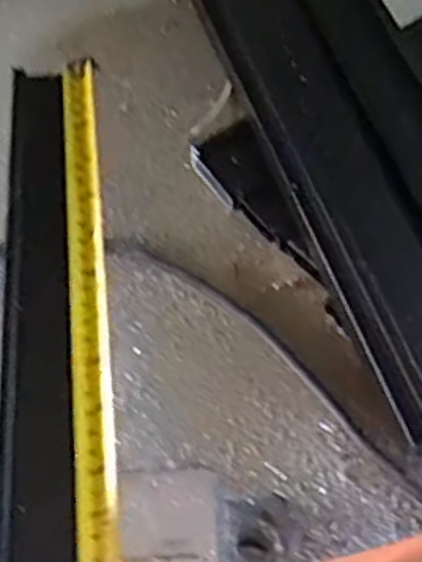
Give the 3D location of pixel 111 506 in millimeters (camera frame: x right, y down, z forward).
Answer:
(-45, 101, 401)

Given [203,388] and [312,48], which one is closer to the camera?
[203,388]

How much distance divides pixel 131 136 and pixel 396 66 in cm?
18.0

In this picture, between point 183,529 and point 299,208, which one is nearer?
point 183,529

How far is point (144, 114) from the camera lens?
25.15 inches

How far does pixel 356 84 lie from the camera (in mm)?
579

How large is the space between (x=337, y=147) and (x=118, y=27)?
0.221m

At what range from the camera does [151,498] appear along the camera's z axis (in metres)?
0.418

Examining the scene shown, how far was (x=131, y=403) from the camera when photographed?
52.6 cm

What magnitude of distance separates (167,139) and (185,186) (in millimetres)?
41

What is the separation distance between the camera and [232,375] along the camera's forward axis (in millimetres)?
532

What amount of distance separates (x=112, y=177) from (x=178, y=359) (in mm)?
140

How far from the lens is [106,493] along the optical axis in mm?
402

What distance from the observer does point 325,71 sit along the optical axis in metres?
0.583

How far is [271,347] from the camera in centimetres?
53.5

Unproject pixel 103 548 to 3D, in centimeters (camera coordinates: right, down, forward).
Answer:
(-4.7, 11.7, 38.9)

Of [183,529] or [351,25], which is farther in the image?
[351,25]

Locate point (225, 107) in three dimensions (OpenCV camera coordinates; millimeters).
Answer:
(10, -120, 635)

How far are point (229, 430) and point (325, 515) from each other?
7.2 cm

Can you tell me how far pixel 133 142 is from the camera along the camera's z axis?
0.623 m

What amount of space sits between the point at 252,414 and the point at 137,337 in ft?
0.281

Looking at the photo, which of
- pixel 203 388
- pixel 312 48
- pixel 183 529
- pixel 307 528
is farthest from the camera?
pixel 312 48

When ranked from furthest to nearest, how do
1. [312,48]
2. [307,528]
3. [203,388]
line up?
[312,48], [203,388], [307,528]
